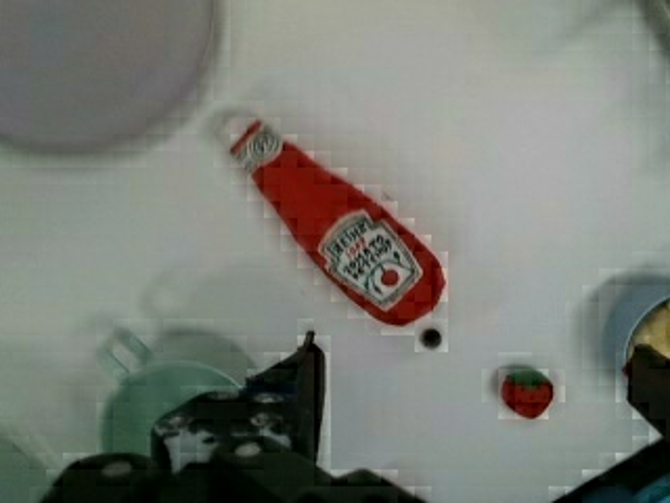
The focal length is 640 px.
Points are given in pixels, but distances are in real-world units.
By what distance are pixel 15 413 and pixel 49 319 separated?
73 millimetres

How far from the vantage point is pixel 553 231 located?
49.1 cm

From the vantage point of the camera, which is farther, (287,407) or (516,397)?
(516,397)

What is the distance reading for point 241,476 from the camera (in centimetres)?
9.5

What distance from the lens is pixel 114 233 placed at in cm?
46.9

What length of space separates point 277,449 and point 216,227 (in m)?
0.376

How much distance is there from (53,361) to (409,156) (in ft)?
0.998

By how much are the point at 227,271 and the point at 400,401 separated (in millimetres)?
160

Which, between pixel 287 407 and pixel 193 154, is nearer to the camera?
pixel 287 407

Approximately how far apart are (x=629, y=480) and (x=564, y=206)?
0.685 ft

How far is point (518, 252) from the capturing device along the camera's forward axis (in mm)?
489

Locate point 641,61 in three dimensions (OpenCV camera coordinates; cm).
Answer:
(22.5, -13.9, 46.8)

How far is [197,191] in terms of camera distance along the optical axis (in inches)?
18.30

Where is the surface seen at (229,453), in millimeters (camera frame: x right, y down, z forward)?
(-16, 32, 102)

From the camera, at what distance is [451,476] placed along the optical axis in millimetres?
469

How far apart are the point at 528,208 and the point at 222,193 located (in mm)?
231

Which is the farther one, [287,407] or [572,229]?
[572,229]

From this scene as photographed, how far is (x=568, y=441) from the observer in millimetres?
468

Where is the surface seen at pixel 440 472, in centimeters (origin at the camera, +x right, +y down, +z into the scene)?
(7.7, 16.0, 47.0)

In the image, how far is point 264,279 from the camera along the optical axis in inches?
18.58

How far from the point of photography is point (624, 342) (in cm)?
47.2
